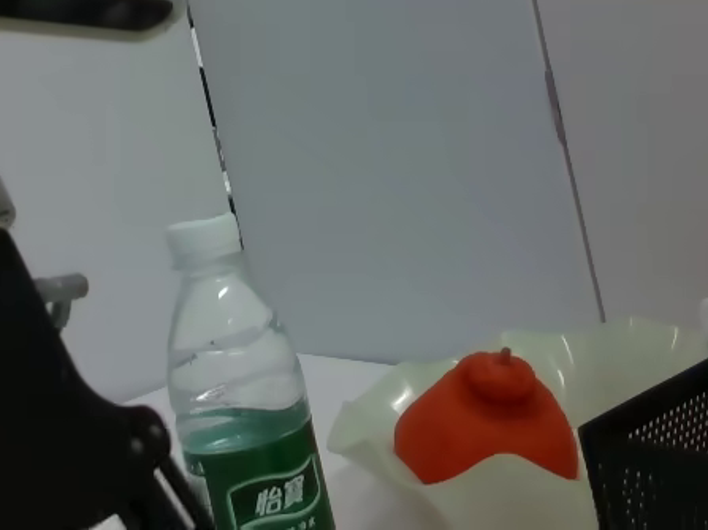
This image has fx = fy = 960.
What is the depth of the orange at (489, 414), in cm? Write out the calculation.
True size ≈ 8.4 cm
Edge pixels: (400, 418), (565, 412)
Size in pixels = √((565 - 400)² + (418 - 412)²) = 165 px
Distance from the camera = focal length × true size / size in pixels = 960 × 8.4 / 165 = 48.9 cm
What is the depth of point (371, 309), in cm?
81.9
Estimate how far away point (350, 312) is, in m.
0.842
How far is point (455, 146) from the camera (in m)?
0.706
